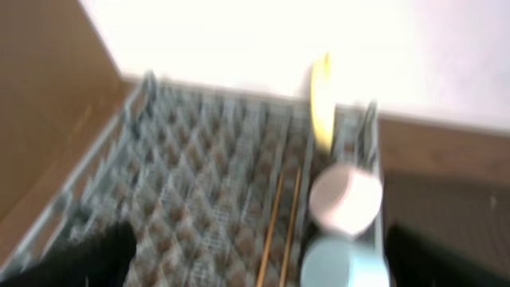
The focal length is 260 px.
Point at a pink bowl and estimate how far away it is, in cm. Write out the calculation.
Pixel: (346, 195)
Edge pixels: (311, 193), (380, 208)
Size in pixels = sqrt((380 - 311)**2 + (208 - 193)**2) = 71 px
True size ~ 10.6 cm
Depth = focal length * true size / size in pixels = 260 * 10.6 / 71 = 38.8 cm
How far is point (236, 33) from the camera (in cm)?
54.0
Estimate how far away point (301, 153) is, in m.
0.54
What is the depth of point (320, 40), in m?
0.51
